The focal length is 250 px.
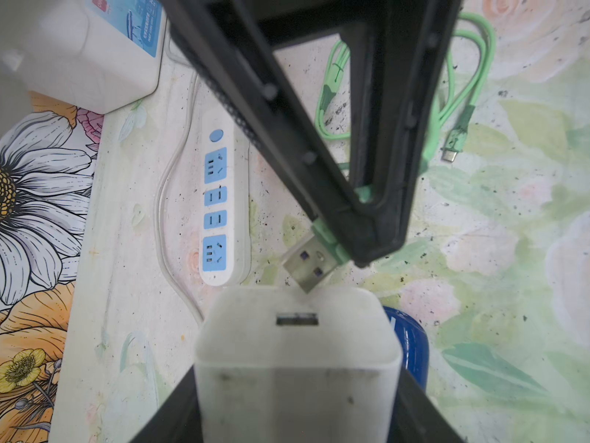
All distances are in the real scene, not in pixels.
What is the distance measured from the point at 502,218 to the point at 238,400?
19.8cm

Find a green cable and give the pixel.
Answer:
(464,117)

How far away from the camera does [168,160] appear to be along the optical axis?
38.4cm

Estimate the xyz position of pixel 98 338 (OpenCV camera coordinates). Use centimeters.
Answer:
(-32.2, 17.9, 41.8)

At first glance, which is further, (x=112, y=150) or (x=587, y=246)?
(x=112, y=150)

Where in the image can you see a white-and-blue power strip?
(219, 199)

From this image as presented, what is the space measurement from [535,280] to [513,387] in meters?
0.067

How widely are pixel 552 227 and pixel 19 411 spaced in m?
0.764

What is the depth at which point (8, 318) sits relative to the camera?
425 millimetres

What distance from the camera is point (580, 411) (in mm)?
146

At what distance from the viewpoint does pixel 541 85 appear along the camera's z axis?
16.9 cm

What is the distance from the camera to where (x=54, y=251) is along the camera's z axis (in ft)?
1.540

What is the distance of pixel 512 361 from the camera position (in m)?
0.163

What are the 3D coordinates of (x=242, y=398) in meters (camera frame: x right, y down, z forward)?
(-0.014, 0.044, 0.067)

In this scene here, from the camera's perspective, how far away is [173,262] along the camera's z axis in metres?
0.350

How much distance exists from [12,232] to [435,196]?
62.9cm

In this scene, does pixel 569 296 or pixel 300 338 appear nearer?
pixel 300 338

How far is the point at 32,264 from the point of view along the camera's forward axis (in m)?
0.446

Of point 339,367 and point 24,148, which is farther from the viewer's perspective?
point 24,148
